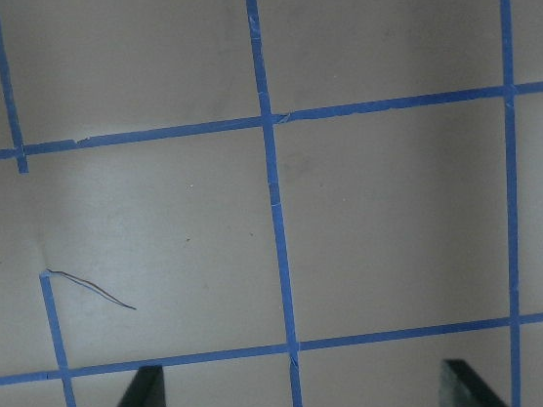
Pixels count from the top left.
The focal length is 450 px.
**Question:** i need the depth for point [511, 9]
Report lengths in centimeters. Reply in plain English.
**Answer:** The camera depth at point [511, 9] is 43.5 cm.

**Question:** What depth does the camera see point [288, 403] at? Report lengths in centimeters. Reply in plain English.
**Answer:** Point [288, 403] has a depth from the camera of 49.3 cm.

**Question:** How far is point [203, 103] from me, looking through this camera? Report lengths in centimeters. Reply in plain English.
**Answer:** Looking through the camera, point [203, 103] is about 44.2 cm away.

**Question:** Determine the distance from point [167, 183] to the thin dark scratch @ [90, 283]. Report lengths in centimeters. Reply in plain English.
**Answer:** From point [167, 183] to the thin dark scratch @ [90, 283] it is 13.3 cm.

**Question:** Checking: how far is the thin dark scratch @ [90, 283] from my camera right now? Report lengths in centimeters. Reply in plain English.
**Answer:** The range from the camera to the thin dark scratch @ [90, 283] is 46.7 cm.

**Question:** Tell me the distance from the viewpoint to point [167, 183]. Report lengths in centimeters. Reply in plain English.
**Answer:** The depth of point [167, 183] is 45.3 cm.

